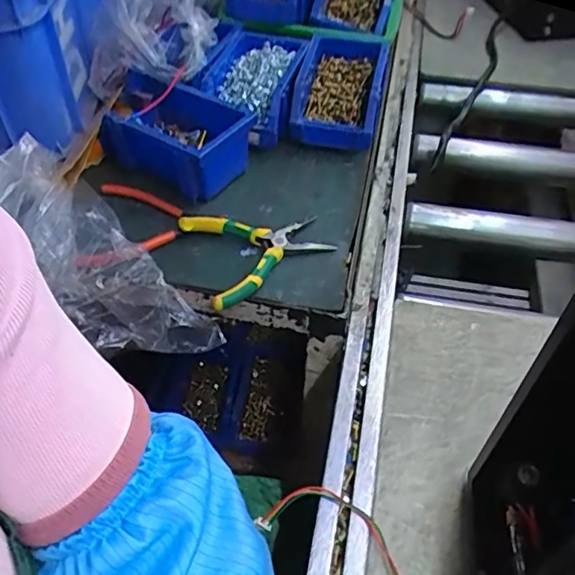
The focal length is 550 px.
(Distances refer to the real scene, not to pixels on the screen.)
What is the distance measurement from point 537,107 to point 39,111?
0.768m

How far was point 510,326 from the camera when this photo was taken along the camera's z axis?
1.789ft

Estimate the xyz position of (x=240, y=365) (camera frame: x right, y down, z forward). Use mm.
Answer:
(-77, 127, 902)

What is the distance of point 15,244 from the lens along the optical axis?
22.5 centimetres

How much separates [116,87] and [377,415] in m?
0.518

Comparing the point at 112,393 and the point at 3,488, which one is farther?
the point at 112,393

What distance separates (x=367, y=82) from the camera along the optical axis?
690 millimetres

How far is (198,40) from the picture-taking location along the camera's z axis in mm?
651

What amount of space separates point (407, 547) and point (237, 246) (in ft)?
1.054

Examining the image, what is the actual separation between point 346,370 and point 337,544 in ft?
0.481

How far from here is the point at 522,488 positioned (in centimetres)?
38.5

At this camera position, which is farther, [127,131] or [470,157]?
[470,157]

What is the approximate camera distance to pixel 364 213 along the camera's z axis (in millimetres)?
624

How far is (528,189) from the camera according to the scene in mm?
800

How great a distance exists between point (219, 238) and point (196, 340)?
0.366ft

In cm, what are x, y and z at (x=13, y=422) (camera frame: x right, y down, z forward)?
(-10.7, 5.3, 21.5)

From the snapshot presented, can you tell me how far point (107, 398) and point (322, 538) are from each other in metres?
0.222

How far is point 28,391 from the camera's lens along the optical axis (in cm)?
22.1

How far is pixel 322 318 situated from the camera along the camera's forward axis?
51.9 cm

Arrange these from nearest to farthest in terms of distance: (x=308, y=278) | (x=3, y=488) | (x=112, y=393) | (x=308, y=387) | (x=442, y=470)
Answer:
(x=3, y=488) < (x=112, y=393) < (x=442, y=470) < (x=308, y=278) < (x=308, y=387)

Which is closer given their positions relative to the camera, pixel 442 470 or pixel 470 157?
pixel 442 470

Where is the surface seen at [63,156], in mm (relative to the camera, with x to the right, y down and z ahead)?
(-262, -153, 646)

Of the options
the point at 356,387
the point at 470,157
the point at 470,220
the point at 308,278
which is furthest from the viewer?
the point at 470,157
